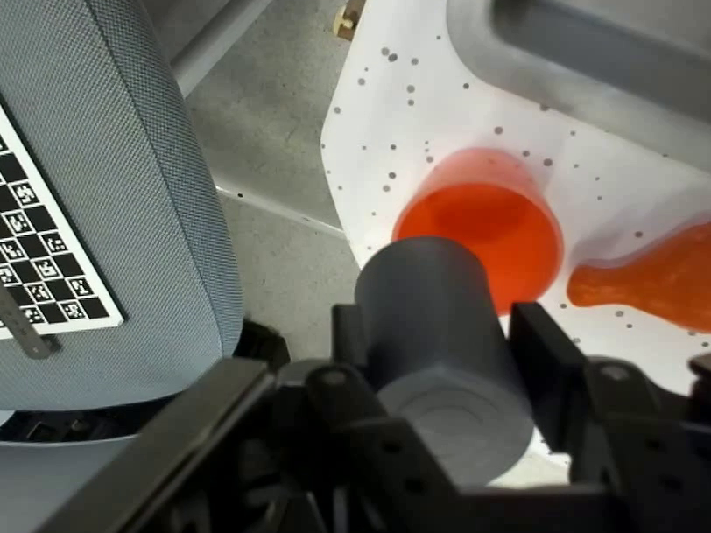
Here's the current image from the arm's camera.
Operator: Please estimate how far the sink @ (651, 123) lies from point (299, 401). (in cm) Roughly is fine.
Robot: roughly 17 centimetres
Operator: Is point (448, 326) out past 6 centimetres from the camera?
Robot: yep
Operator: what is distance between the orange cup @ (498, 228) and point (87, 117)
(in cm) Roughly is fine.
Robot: roughly 28 centimetres
